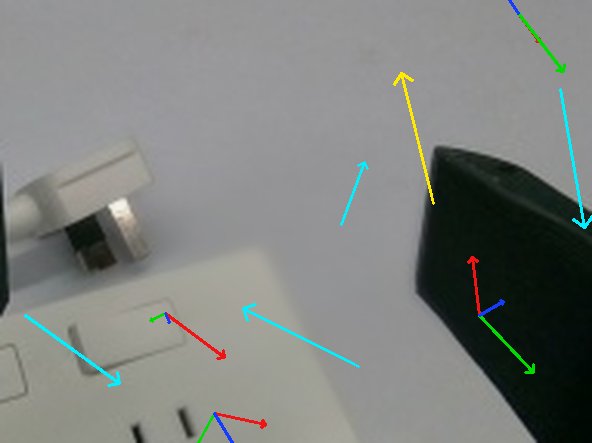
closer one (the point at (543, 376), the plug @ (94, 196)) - The point at (543, 376).
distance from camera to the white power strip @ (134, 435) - 16.6 cm.
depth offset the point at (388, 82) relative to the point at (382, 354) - 6.5 cm.
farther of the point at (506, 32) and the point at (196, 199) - The point at (506, 32).
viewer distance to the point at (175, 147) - 24.2 cm.
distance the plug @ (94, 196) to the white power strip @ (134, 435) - 6.6 cm.
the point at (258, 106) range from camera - 26.4 cm.
